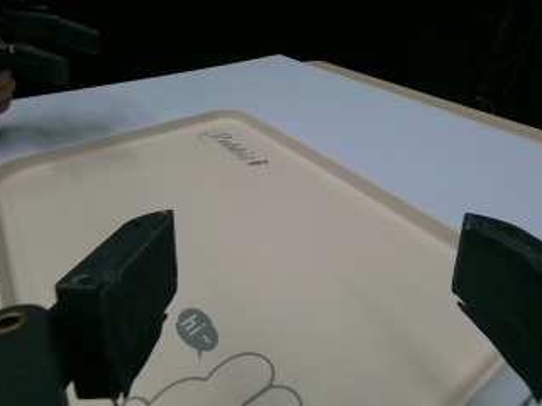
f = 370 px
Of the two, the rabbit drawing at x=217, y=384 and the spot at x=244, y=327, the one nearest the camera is the rabbit drawing at x=217, y=384.
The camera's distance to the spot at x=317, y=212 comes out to 294 millimetres.
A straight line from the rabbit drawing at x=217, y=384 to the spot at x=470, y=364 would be 129 millimetres long.
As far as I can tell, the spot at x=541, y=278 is 67 millimetres from the camera.
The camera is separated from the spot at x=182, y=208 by 303 millimetres.
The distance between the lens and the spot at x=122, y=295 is 68 millimetres.
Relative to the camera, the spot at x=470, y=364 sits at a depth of 185 millimetres.
